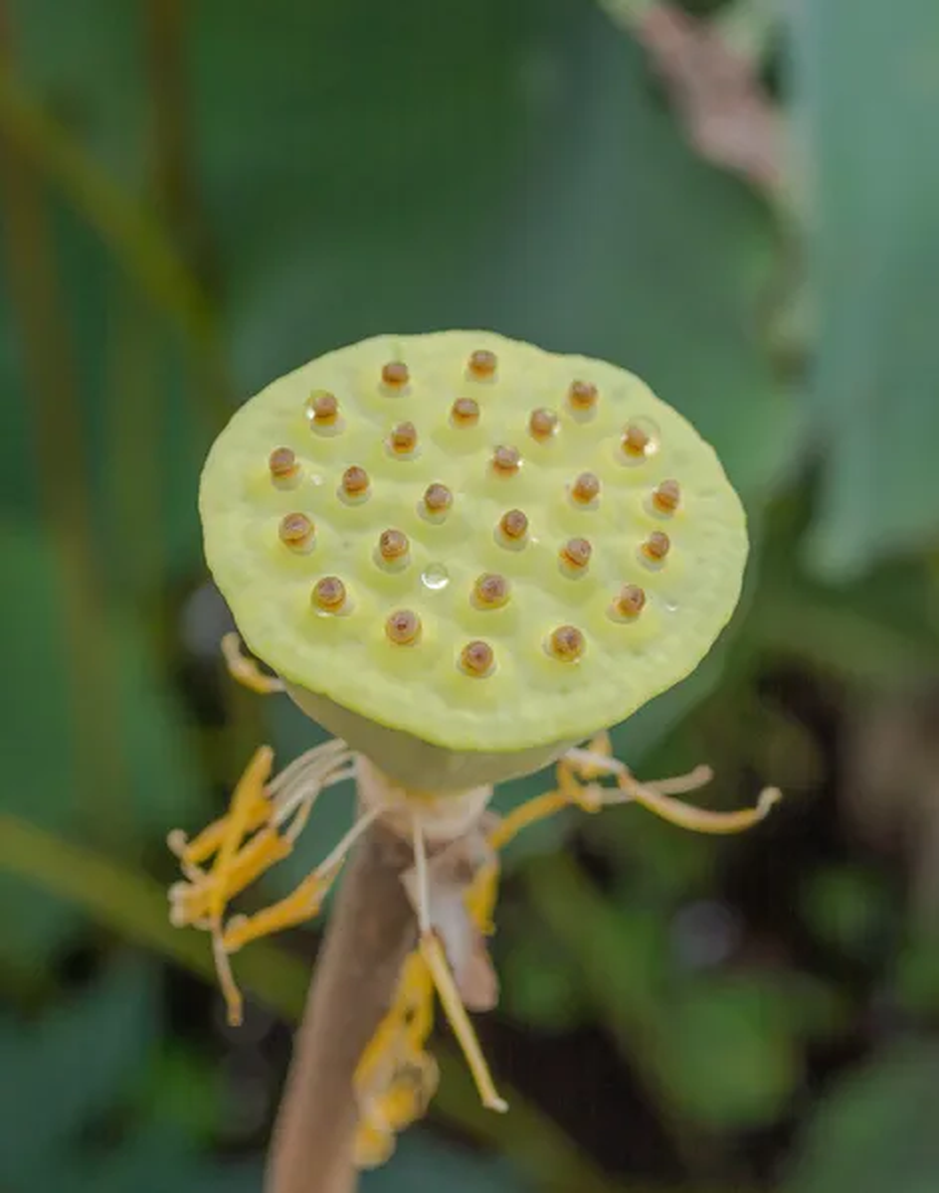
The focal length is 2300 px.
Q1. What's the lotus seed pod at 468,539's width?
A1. 2.0 inches

